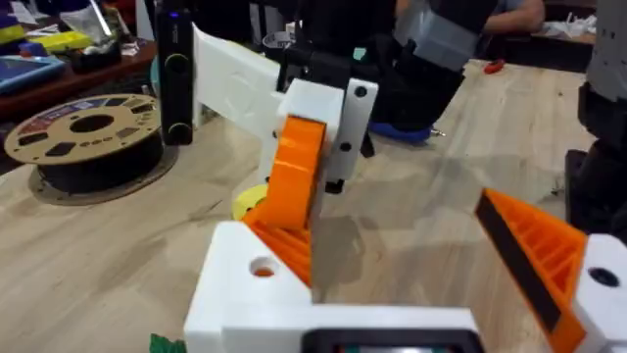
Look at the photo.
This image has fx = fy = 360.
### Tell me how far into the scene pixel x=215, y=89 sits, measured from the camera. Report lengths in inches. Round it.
I'd estimate 11 in.

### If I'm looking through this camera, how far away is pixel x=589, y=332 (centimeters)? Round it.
Close to 10 cm.

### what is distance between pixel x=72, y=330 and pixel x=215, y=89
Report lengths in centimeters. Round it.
Approximately 25 cm.

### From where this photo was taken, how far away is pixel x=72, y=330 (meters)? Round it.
0.31 m from the camera.

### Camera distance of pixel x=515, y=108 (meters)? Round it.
Around 0.66 m.

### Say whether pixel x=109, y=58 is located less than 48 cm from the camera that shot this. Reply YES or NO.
NO

